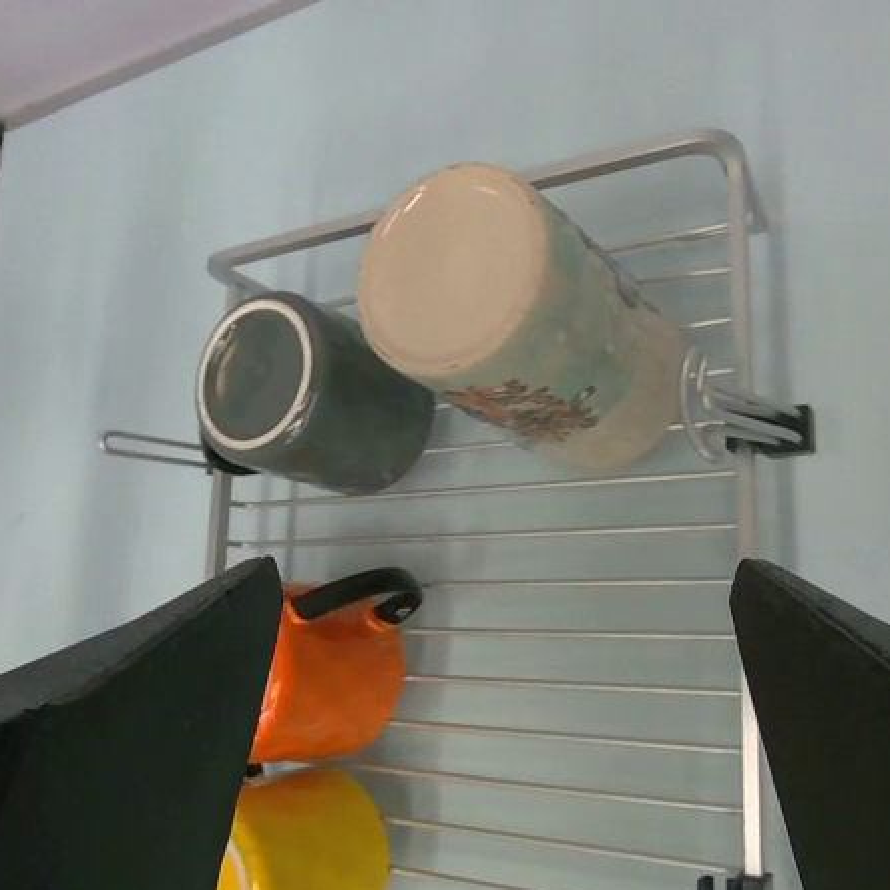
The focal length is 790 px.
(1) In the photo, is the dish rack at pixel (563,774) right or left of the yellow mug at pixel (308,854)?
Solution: right
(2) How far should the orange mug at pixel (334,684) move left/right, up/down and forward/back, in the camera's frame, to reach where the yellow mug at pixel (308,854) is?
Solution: 1.0 cm left, 7.4 cm down, 0.9 cm back
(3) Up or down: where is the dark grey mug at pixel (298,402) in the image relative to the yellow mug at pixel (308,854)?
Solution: up
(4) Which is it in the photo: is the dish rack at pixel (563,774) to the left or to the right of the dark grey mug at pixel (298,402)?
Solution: right
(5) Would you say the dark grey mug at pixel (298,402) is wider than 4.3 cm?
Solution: yes
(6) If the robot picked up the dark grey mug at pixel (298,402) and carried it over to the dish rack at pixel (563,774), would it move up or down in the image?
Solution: down
